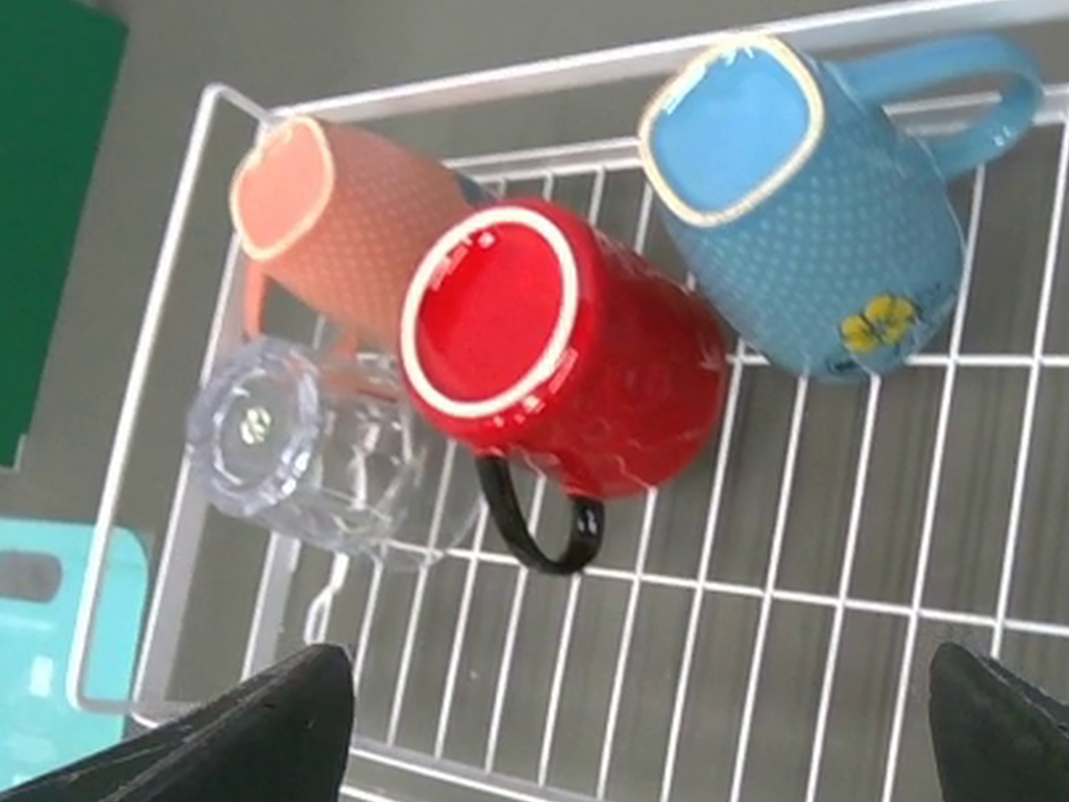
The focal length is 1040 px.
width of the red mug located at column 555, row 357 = 113 mm.
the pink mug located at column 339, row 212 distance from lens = 353 mm.
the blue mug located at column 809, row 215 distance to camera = 275 mm.
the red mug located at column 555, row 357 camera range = 314 mm.
